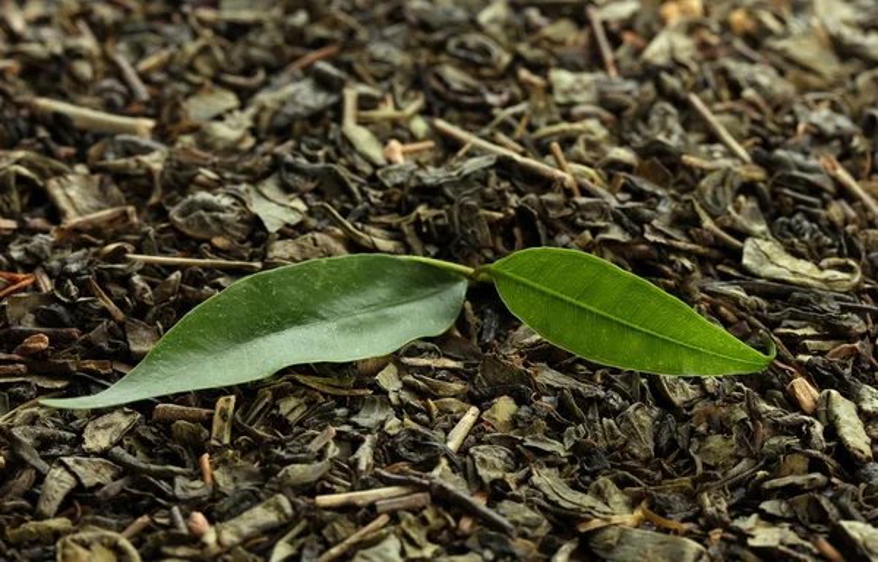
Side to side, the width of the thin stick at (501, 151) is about 0.002 m.
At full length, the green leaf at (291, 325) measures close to 0.066 m.
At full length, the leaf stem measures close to 0.015 m.
